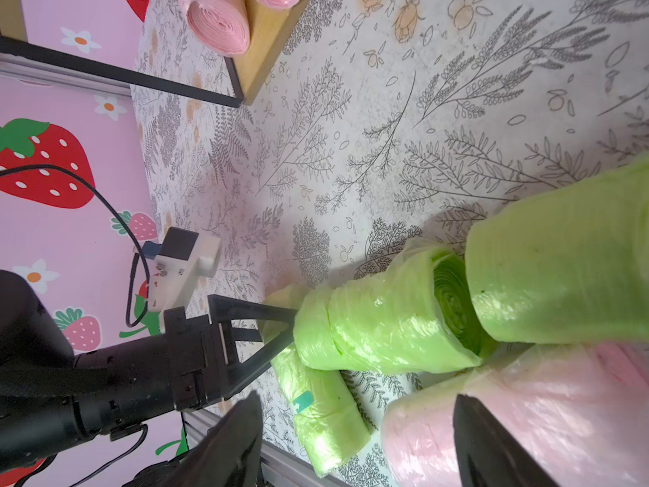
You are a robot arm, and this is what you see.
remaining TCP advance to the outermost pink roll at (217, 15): 254 mm.
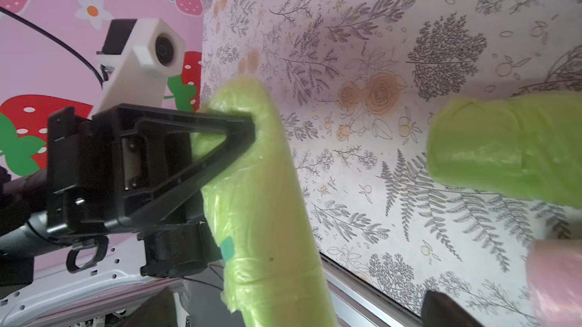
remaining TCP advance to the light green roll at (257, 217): 45 mm.
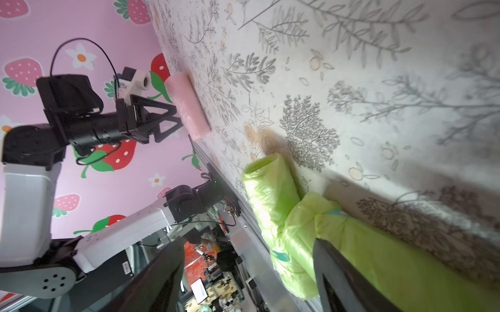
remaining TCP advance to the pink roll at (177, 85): 318 mm.
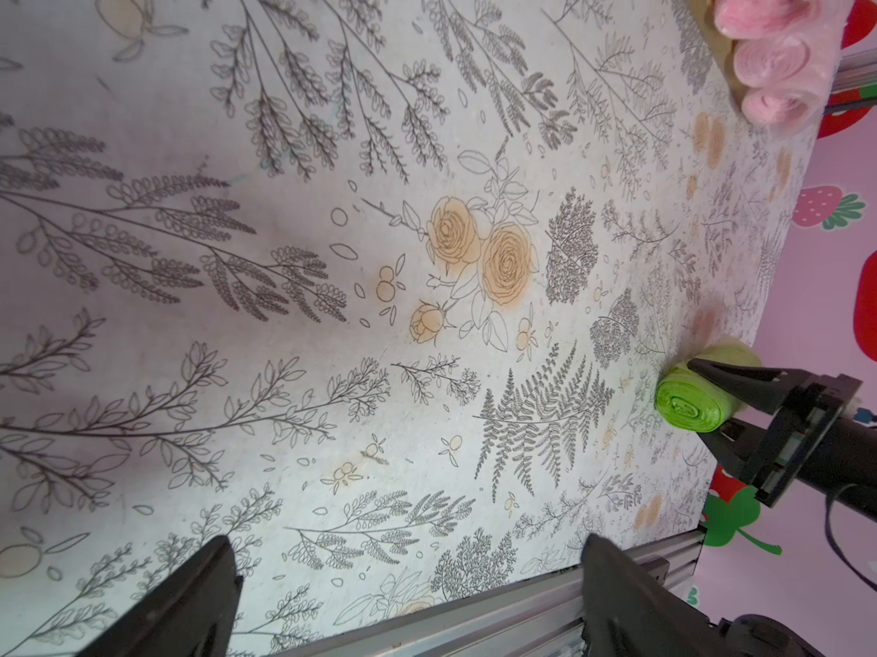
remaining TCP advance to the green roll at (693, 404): 207 mm.
